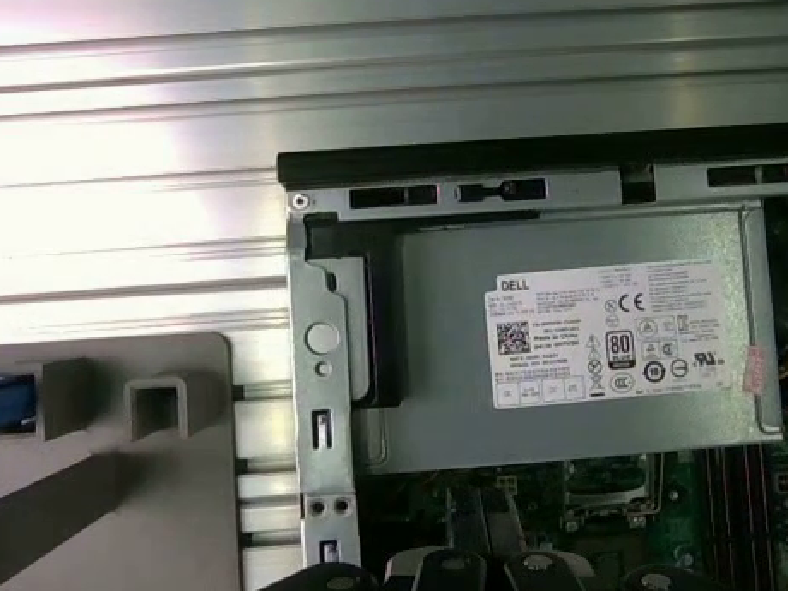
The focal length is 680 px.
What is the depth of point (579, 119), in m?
0.38
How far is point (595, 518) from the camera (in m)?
0.35
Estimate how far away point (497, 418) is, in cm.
21.5
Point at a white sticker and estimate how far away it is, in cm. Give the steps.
Pixel: (610, 333)
Opposite edges: (488, 343), (725, 322)
Span in the image = sqrt((725 - 488)^2 + (343 - 322)^2) = 238 px
True span ≈ 7.7 cm
Distance from the camera = focal length * true span / span in the image = 680 * 7.7 / 238 = 22.0 cm
